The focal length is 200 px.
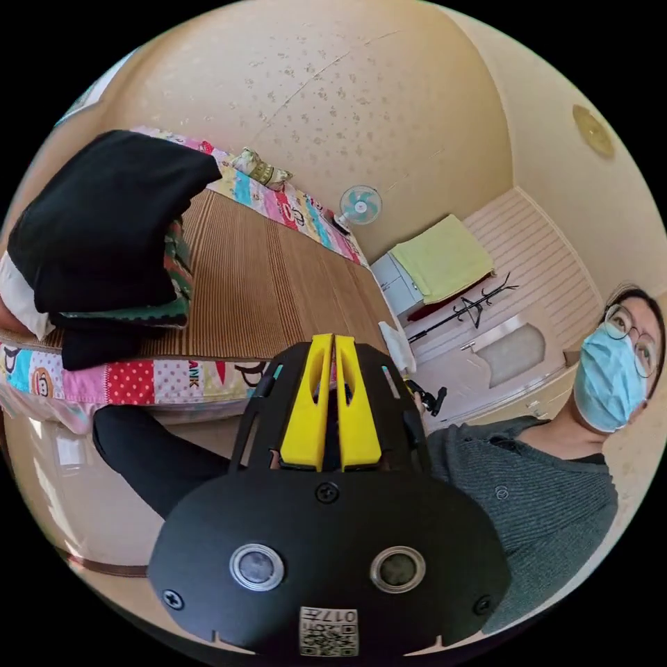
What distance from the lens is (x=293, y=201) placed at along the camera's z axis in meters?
1.574

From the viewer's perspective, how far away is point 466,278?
247.7cm

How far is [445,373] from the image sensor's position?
3.001 metres

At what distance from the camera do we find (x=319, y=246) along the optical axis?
1482mm

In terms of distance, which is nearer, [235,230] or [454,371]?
[235,230]

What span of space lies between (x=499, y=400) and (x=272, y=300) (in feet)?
11.350

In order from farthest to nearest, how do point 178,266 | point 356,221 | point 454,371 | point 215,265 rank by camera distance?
point 454,371, point 356,221, point 215,265, point 178,266

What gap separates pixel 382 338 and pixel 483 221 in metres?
3.472

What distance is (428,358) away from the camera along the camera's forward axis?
320.8cm

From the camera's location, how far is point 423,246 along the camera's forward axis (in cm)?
287.6

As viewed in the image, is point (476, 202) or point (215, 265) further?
point (476, 202)

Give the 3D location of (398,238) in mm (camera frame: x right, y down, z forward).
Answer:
(1072, -1746, 3020)

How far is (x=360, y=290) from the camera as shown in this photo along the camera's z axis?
62.90 inches

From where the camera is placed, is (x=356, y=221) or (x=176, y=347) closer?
(x=176, y=347)

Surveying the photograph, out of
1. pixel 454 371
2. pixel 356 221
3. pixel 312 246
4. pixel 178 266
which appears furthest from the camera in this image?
pixel 454 371

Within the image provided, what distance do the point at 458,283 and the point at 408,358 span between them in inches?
75.73

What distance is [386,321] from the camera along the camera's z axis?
1.665 metres

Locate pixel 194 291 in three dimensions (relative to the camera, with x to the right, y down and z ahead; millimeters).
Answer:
(-487, -168, 562)

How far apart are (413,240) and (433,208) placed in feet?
2.157

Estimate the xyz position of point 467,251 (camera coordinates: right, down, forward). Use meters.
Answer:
(2.050, -1.392, 2.481)

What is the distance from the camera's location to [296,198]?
5.427ft

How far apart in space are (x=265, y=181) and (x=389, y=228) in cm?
208.9

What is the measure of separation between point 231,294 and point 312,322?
1.380ft
